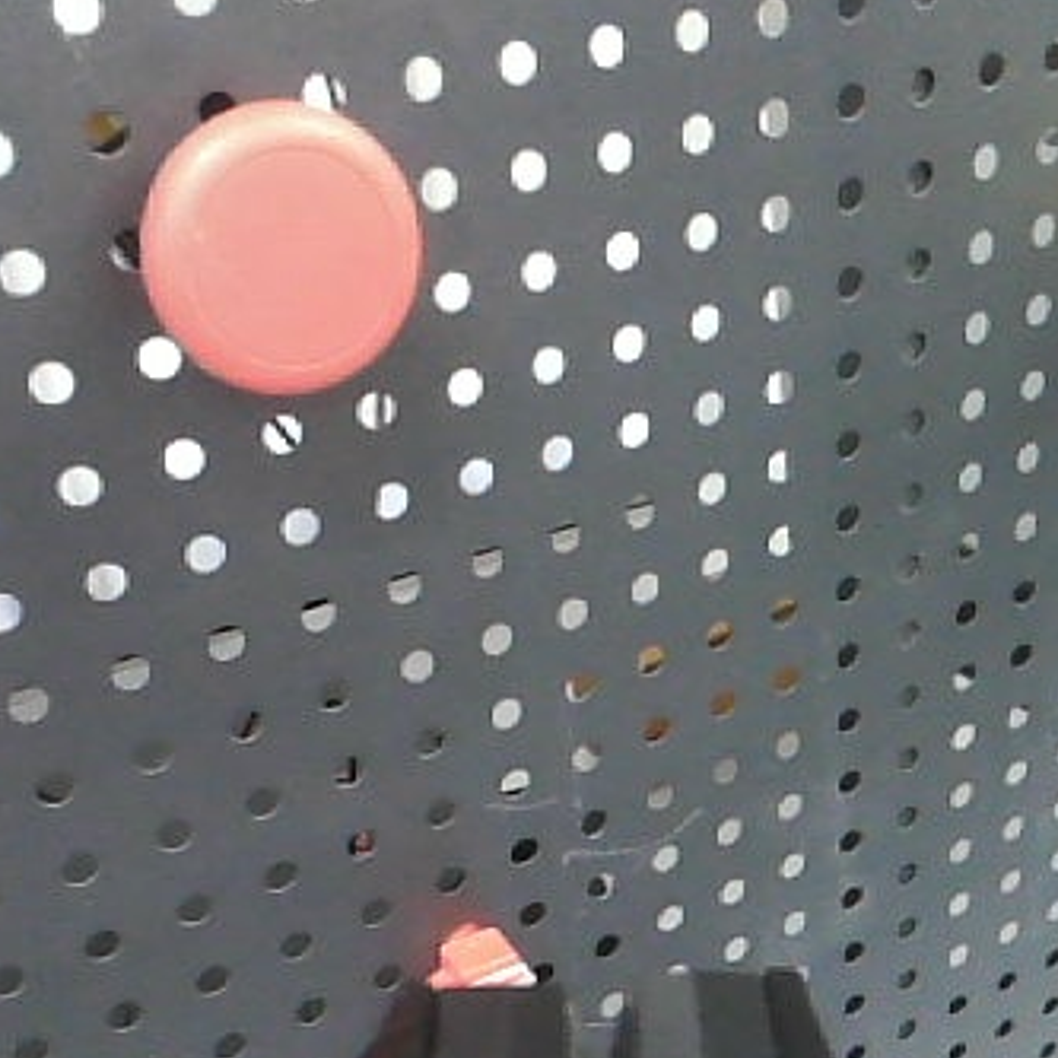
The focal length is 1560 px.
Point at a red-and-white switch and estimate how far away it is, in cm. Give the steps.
Position in the image: (478, 954)
Endpoints: (436, 954), (522, 954)
Span in the image = 522 - 436 = 86 px
True span ≈ 1.6 cm
Distance = focal length · true span / span in the image = 1560 · 1.6 / 86 = 29.0 cm
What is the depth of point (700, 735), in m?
0.315
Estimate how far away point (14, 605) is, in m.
0.238
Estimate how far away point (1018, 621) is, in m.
0.348
